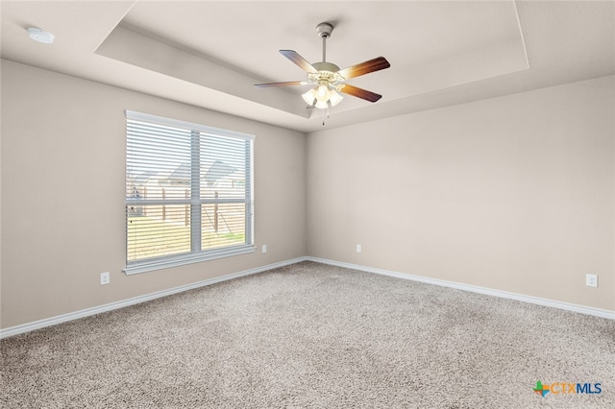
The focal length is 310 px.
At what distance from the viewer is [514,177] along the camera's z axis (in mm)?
3488

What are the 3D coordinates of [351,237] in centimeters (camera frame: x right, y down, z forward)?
(70, 53, 499)

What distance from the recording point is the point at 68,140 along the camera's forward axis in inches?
115

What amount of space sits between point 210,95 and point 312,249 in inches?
122

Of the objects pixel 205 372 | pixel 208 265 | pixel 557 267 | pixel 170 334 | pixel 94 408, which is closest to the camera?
pixel 94 408

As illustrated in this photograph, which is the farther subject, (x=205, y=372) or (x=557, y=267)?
(x=557, y=267)

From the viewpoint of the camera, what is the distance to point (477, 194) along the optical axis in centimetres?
376

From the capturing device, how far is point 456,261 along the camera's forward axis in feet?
12.9

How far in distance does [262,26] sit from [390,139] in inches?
98.6

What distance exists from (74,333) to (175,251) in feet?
4.38

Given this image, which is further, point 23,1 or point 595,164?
point 595,164

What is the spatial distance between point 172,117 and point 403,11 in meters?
2.72

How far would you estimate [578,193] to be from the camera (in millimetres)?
3117

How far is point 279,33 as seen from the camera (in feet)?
8.93

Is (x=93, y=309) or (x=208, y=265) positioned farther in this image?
(x=208, y=265)

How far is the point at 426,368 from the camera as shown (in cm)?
210

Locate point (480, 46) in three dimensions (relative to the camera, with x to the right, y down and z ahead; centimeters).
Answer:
(166, -151, 297)

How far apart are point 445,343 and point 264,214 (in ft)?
10.2

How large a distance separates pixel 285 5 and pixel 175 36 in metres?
1.12

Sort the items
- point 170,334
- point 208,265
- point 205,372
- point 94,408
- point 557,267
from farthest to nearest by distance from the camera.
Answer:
point 208,265 > point 557,267 > point 170,334 > point 205,372 > point 94,408

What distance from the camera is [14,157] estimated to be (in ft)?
8.66

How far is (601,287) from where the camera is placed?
3.03 metres

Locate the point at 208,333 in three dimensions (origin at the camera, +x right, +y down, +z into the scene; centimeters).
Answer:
(-84, 110, 263)
